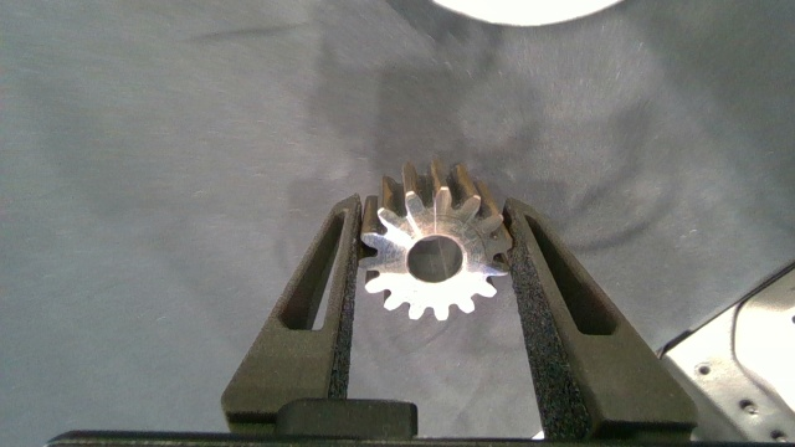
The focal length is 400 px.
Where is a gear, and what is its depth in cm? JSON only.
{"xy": [435, 230], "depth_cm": 11.1}
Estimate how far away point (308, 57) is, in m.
0.136
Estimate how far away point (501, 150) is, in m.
0.153
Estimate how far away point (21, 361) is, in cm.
18.5
